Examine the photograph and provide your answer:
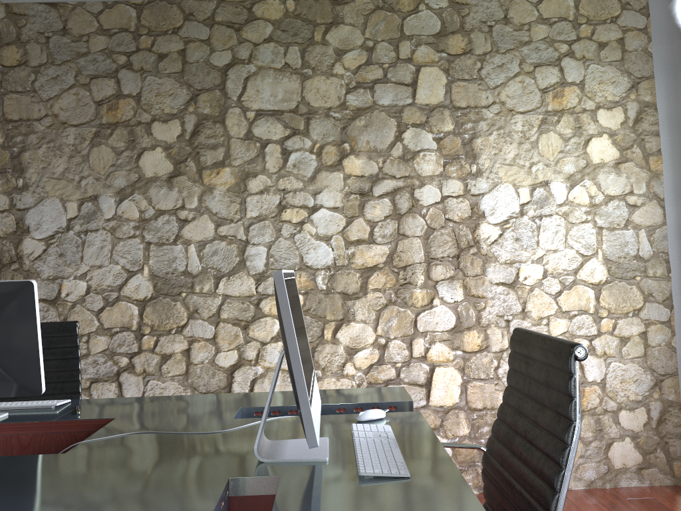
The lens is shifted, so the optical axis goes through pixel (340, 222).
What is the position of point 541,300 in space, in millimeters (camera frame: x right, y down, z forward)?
(1105, 429, 3245)

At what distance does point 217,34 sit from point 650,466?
3.36 meters

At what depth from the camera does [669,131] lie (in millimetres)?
3363

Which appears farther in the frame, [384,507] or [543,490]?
[543,490]

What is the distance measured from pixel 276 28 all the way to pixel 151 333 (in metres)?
1.83

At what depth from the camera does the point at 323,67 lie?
3.33 meters

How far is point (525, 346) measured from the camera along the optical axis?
1639 millimetres

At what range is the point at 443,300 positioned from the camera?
3232mm

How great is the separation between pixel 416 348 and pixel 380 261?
516mm

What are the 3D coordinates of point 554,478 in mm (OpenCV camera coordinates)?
(477, 572, 1315)

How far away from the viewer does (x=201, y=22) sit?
10.9 ft

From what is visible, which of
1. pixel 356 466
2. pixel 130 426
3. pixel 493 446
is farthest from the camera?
pixel 130 426

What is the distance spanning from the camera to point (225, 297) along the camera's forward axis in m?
3.21

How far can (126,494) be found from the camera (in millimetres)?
1307

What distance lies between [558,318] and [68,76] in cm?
303

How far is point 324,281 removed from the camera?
3.24 metres

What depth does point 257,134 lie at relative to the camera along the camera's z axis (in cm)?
329

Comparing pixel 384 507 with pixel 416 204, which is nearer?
pixel 384 507

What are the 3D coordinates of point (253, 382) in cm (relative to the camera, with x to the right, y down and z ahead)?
(-47, 86, 318)

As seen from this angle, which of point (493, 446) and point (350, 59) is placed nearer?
point (493, 446)

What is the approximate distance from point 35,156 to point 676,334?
3680 millimetres

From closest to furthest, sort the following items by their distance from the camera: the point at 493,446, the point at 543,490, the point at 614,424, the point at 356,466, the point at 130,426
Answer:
the point at 543,490 < the point at 356,466 < the point at 493,446 < the point at 130,426 < the point at 614,424

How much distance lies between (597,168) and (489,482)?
7.19ft
